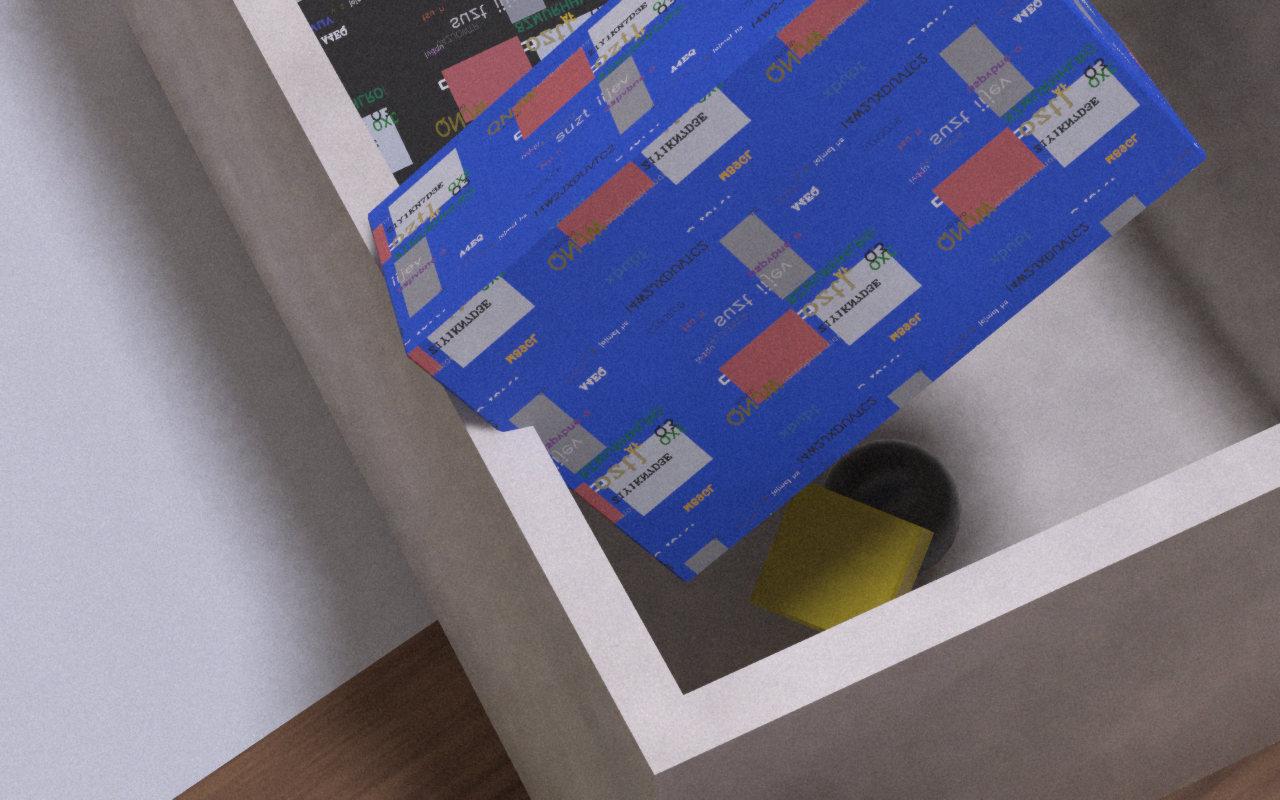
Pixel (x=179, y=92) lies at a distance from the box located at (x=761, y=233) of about 0.30 meters.
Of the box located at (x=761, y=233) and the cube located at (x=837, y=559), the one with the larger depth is the cube.
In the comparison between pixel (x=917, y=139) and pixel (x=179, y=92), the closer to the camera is pixel (x=917, y=139).
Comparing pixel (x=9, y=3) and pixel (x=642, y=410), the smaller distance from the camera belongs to pixel (x=642, y=410).
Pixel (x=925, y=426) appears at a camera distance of 0.88 meters.
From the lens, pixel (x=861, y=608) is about 0.79 meters away.
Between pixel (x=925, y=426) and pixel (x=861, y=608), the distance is 0.11 meters.
